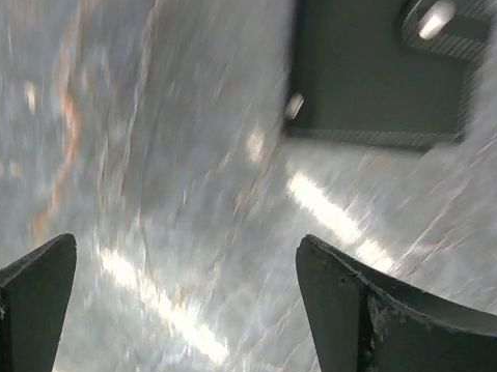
To bring the tool in line with the black folding wallet seen at <393, 20>, nudge it right.
Along the tool axis, the black folding wallet seen at <393, 20> sits beyond the tool tip by 87 millimeters.
